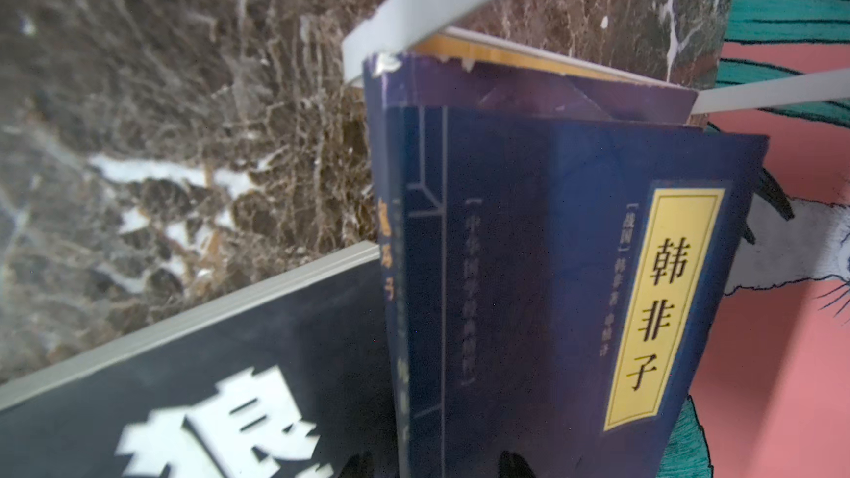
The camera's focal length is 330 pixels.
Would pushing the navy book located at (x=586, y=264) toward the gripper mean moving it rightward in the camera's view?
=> No
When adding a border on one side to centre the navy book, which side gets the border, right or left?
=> Right
